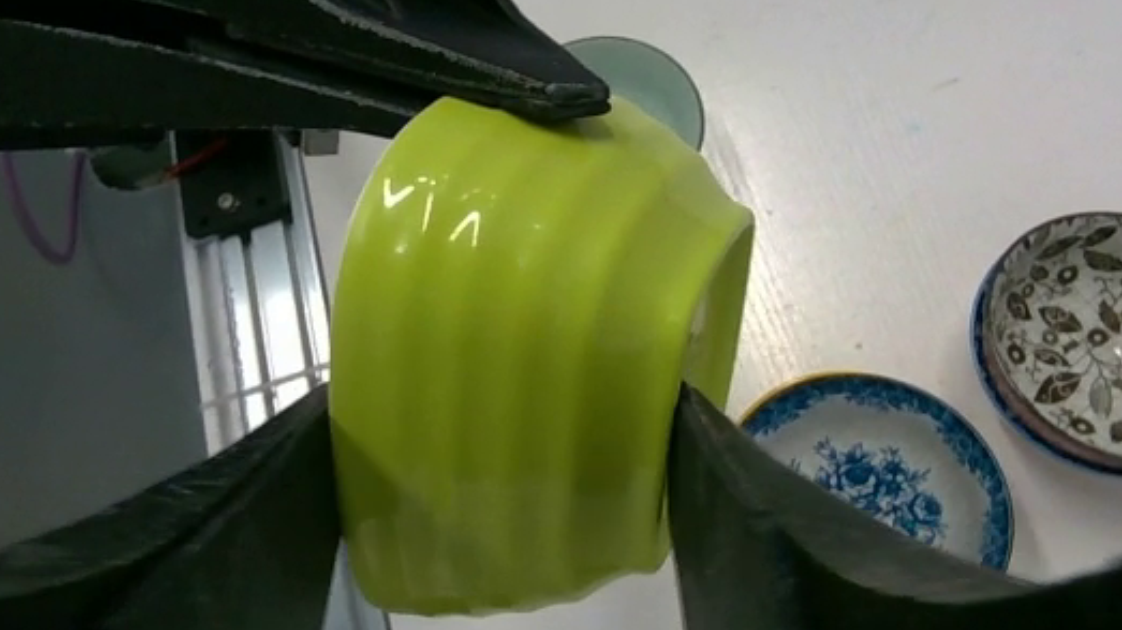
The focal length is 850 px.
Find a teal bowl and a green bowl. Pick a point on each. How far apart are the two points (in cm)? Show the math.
Teal bowl: at (659, 80), depth ≈ 45.5 cm
Green bowl: at (520, 283), depth ≈ 11.8 cm
Difference across the image ≈ 13.5 cm
Depth difference = 45.5 − 11.8 = 33.7 cm
Straight-line distance = √(difference across the image² + depth difference²) = √(13.5² + 33.7²) = 36.3 cm
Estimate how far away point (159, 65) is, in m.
0.146
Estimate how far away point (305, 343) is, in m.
0.505
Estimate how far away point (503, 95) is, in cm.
13.6
